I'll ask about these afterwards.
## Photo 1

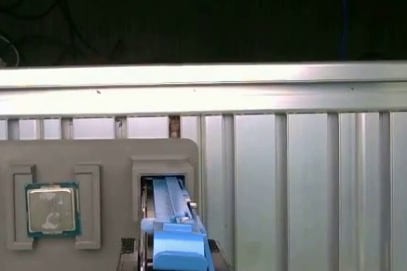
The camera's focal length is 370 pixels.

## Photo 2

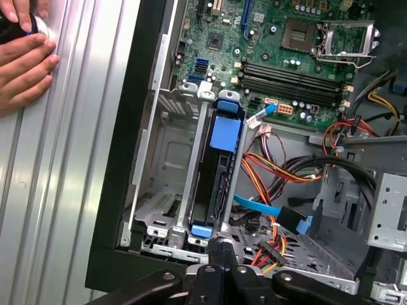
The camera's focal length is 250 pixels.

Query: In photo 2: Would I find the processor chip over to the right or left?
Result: Right.
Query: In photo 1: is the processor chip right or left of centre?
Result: Left.
